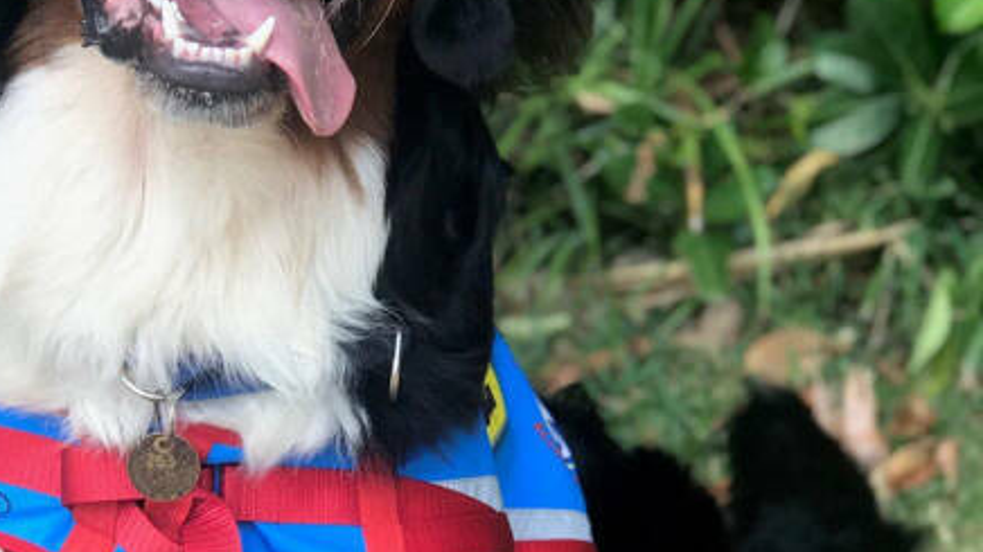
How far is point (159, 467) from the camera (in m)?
1.846
